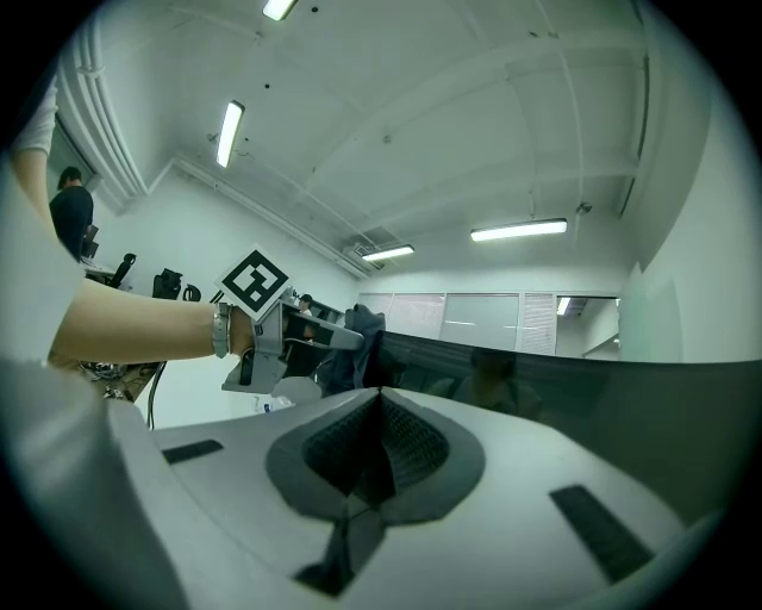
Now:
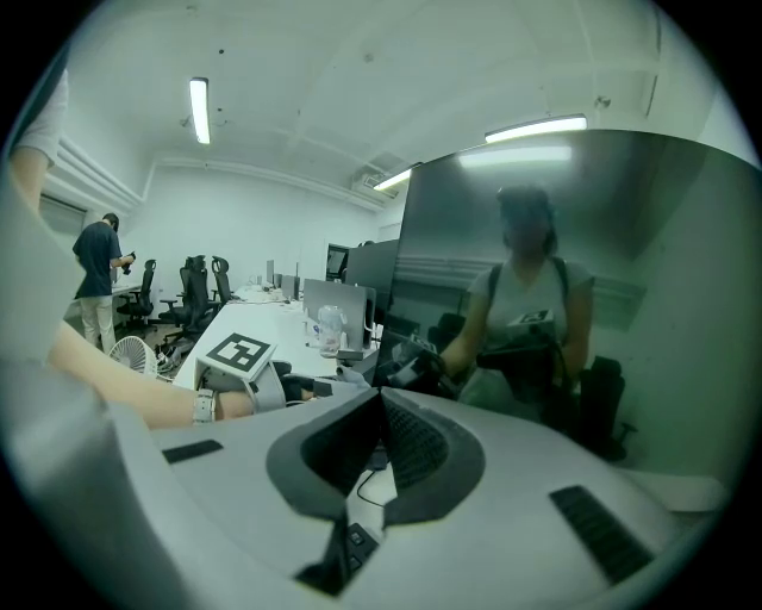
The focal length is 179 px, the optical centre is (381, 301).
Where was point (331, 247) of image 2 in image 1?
[312, 302]
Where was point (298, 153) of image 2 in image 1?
[302, 206]
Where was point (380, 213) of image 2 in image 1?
[363, 281]
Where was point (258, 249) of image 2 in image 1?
hidden
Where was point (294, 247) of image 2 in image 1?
hidden
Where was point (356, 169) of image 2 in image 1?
[350, 236]
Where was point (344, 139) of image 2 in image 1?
[347, 207]
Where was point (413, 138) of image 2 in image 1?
[408, 220]
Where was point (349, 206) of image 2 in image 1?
[336, 268]
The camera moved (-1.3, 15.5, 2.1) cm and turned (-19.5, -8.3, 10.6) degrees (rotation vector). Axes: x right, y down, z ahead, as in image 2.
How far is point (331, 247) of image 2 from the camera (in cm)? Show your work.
In image 1: (312, 302)
Lens distortion: small
Corrected for the turn = (312, 302) rotated by (19.5, 8.3, -10.6) degrees = (334, 251)
Shift in y = 251 - 247 = 4 px, too small to triangulate
Depth by eye: about 359.5 cm
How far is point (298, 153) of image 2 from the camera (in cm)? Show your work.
In image 1: (302, 206)
Lens distortion: too large to triangulate
Depth by eye: about 263.9 cm
